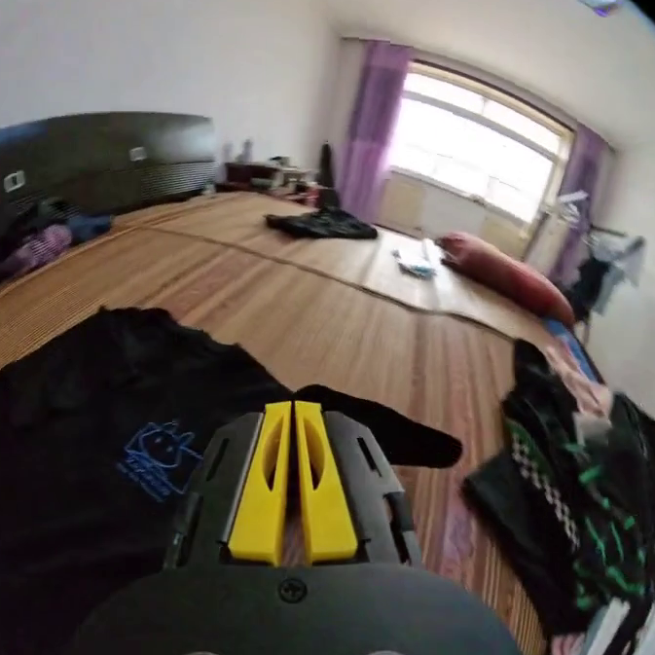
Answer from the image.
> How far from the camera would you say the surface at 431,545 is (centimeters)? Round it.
About 26 cm
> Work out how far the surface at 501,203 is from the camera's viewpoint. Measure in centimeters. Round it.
About 343 cm
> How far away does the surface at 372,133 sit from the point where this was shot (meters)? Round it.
About 3.43 m
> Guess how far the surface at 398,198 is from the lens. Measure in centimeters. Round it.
About 383 cm
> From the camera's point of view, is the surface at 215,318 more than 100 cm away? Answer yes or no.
No
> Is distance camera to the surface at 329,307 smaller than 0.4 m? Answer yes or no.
No
